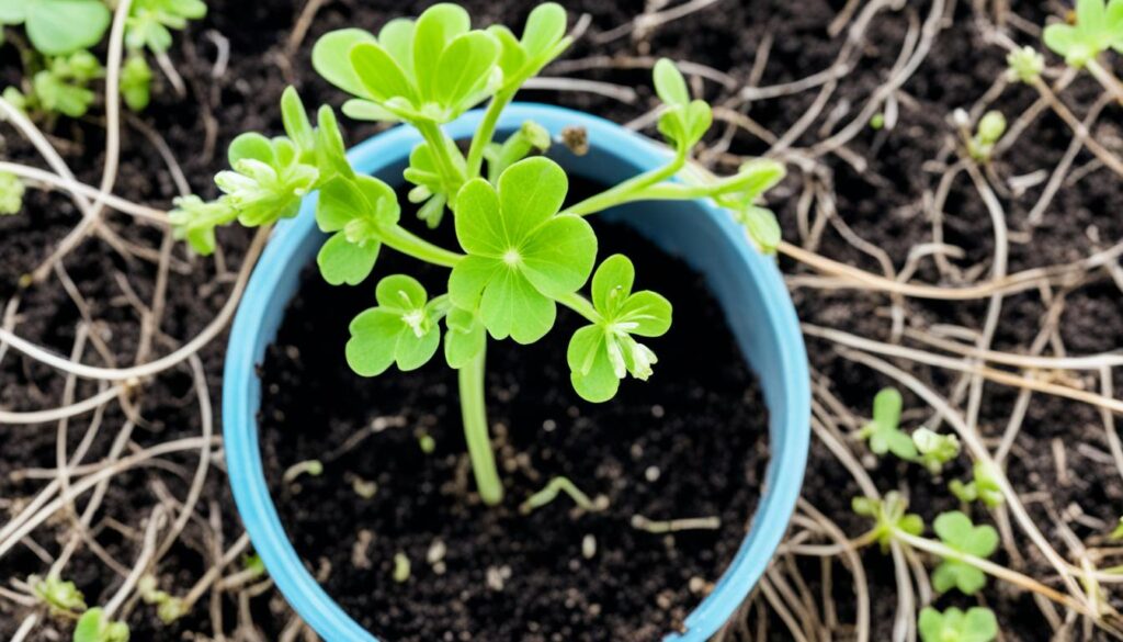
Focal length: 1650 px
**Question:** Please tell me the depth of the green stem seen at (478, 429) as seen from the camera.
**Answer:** Somewhere near 29.1 centimetres.

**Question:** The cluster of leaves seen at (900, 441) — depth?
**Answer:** 31.4 centimetres or so.

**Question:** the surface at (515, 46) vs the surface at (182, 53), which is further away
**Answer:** The farther one is the surface at (182, 53).

